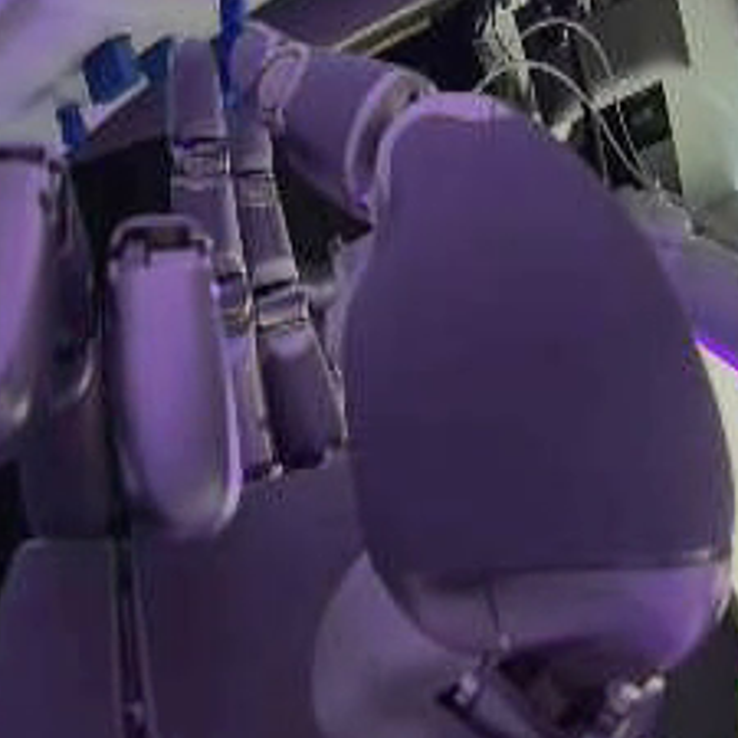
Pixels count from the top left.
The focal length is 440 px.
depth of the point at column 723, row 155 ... 242.5cm
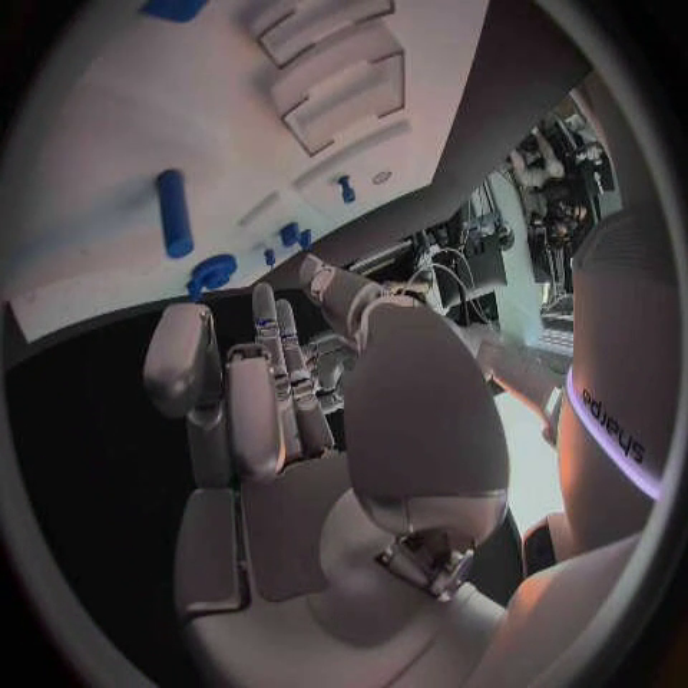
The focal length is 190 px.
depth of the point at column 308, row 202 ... 18.6cm
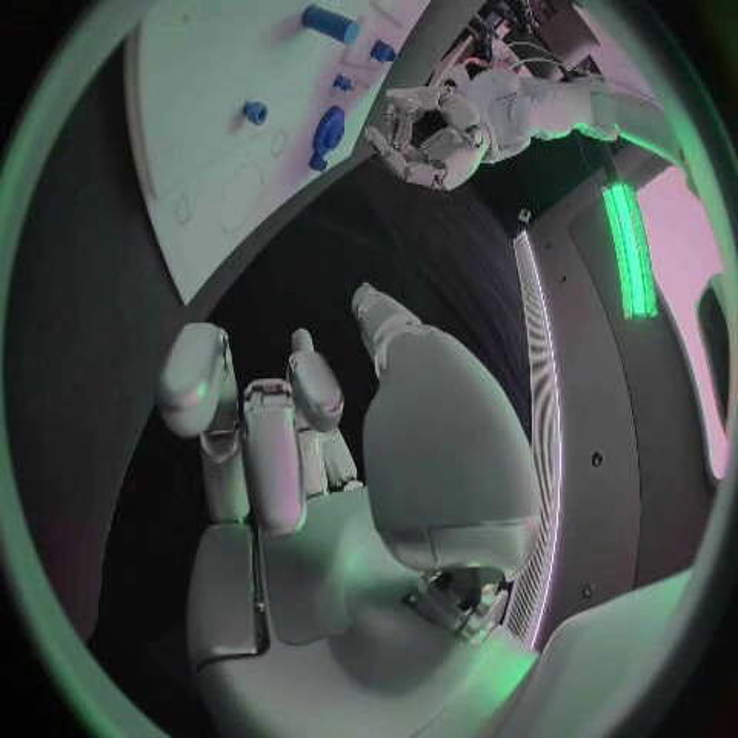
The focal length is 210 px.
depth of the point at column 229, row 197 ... 14.8cm
